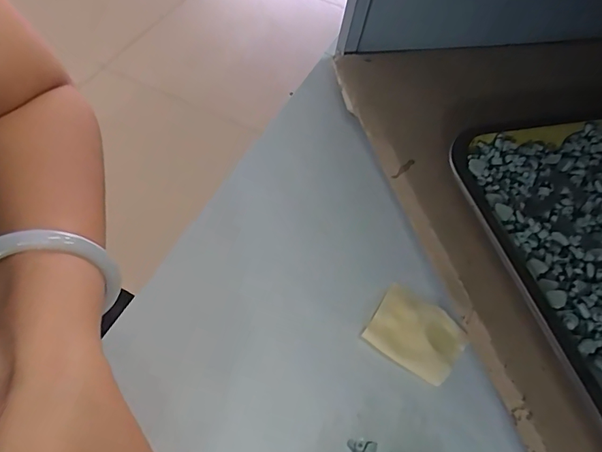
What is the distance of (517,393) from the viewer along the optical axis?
0.24m

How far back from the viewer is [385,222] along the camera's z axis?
31.2cm

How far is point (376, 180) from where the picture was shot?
0.33 m

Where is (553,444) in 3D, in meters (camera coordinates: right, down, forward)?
(0.128, 0.111, 0.231)

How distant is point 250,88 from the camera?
1.51 meters

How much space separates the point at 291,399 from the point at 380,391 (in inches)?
1.94

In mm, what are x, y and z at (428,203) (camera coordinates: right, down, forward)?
(87, -15, 312)

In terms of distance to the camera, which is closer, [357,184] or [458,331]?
[458,331]

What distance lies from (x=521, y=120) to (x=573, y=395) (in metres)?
0.20

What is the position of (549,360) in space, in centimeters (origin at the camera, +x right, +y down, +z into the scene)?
(13.8, 7.4, 25.3)

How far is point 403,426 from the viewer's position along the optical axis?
0.796ft

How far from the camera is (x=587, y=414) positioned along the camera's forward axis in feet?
0.78

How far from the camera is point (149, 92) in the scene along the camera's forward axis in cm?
158.9

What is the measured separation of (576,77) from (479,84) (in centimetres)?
11.2

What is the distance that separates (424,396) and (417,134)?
0.18 m

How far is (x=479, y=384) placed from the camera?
0.850ft

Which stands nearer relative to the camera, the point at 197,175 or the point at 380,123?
the point at 380,123

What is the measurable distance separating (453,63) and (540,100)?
79 mm

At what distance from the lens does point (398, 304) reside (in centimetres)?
28.0

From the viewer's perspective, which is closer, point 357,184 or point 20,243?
point 20,243

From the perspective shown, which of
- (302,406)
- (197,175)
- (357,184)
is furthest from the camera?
(197,175)

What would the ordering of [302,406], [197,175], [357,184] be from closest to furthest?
[302,406] < [357,184] < [197,175]

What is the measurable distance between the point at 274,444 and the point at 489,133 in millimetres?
252
